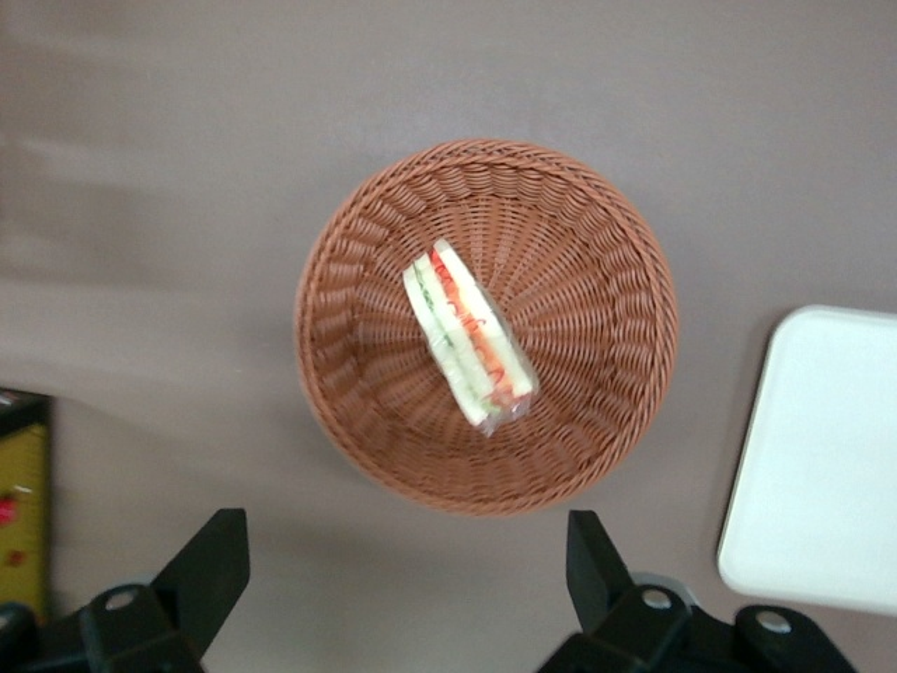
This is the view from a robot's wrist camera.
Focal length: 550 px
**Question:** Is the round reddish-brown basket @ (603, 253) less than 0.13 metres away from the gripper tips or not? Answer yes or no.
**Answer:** No

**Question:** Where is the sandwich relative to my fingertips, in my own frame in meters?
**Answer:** right by 0.024 / up by 0.022 / forward by 0.213

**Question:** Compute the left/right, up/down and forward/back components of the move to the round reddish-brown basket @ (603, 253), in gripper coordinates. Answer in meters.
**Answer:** right by 0.135 / up by 0.078 / forward by 0.287

